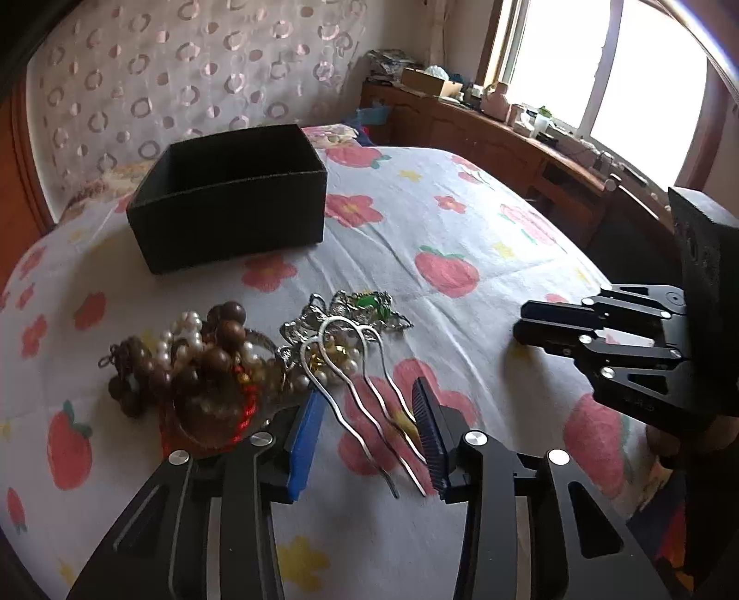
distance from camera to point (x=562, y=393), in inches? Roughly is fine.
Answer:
Roughly 6 inches
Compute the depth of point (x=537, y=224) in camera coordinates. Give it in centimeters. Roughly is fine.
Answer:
Roughly 29 centimeters
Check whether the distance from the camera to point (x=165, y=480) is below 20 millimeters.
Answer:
No
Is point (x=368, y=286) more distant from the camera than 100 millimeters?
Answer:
Yes
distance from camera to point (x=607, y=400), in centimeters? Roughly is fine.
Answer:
Roughly 10 centimeters
